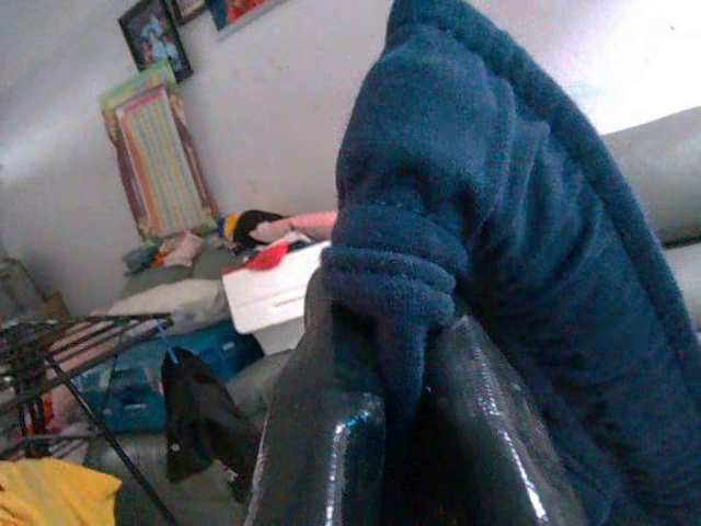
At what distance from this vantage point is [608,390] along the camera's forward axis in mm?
101

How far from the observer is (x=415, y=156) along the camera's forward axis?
0.07 meters

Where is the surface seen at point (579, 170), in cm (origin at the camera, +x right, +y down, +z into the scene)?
(4.6, -1.9, 9.1)

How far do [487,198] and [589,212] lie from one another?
0.03 meters

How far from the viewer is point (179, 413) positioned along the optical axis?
0.88 metres

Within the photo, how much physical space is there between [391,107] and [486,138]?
0.058 feet

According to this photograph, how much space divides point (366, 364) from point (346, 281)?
1.3 centimetres

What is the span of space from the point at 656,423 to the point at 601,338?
1.01 inches

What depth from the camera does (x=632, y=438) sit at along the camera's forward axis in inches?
4.07

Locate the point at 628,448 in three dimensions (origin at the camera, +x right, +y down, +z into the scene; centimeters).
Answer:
(6.5, 4.4, 10.5)

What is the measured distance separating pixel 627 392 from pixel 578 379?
0.41 inches

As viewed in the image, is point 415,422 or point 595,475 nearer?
point 415,422

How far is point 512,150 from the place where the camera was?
0.271ft

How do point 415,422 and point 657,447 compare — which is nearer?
point 415,422

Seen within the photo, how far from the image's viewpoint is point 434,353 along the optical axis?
65 millimetres

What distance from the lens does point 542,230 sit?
0.09 m

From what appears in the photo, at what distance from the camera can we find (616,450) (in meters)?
0.11

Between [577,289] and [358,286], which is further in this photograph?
[577,289]

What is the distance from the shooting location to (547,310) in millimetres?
95

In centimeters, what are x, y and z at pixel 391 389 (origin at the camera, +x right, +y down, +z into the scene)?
(0.5, 1.8, 6.3)

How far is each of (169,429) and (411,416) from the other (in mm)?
961
